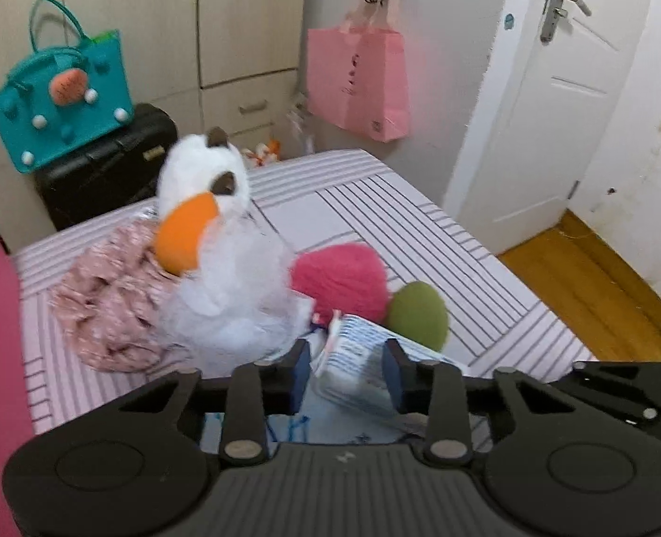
Need the farther of pixel column 334, row 95 and pixel column 414, row 97 from the camera. Answer: pixel column 334, row 95
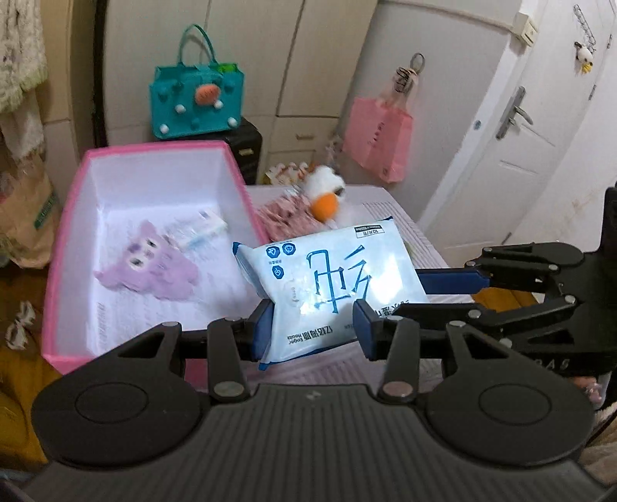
Need the farther of pixel column 236, row 372 and pixel column 482, row 197 from the camera. Answer: pixel column 482, row 197
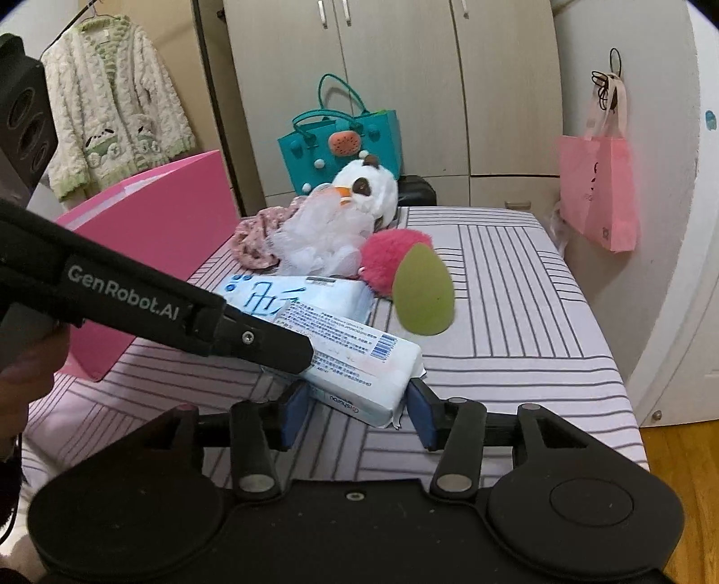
Need the farther of pixel column 127, row 424 and pixel column 351, row 240 from the camera. Answer: pixel column 351, row 240
